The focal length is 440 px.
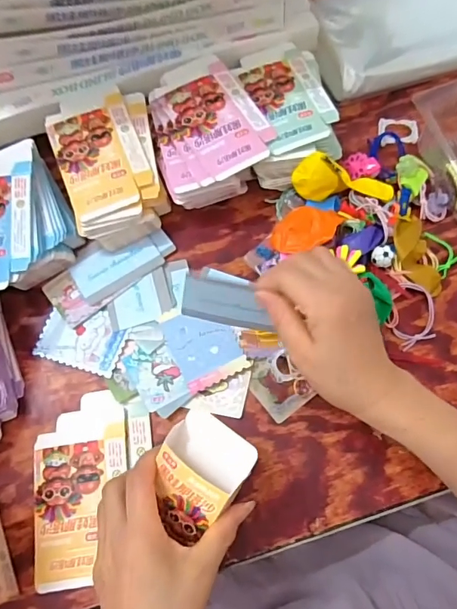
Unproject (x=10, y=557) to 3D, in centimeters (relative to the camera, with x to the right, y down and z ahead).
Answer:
(-18.8, 21.9, 37.5)

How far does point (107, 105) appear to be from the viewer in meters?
0.492

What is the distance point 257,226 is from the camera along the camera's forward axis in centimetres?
48.3

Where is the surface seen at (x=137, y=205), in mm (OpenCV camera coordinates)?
(-88, -95, 453)

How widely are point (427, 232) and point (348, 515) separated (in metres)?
0.295

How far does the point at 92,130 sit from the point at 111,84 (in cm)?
7.0

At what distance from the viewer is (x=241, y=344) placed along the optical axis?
0.426 meters

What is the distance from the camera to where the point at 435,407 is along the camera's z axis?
302mm

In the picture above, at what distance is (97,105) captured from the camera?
1.644 ft

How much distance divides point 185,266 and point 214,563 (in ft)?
0.929

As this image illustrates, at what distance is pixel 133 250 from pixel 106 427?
18.6 centimetres

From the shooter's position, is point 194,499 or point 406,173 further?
point 406,173

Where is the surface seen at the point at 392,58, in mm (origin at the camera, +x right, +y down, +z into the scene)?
(193, -285, 532)

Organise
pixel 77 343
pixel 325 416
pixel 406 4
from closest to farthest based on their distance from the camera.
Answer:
pixel 325 416
pixel 77 343
pixel 406 4

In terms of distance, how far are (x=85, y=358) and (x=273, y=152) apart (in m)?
0.274

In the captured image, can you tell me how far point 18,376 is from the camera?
1.451ft

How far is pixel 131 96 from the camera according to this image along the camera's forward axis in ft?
1.655

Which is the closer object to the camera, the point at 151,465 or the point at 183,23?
the point at 151,465

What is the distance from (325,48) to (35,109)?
33.4 centimetres

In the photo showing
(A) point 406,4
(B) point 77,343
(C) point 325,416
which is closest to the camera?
(C) point 325,416

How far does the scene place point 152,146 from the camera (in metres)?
0.480

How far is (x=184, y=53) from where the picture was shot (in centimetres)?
51.3

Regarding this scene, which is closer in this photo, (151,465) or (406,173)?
(151,465)
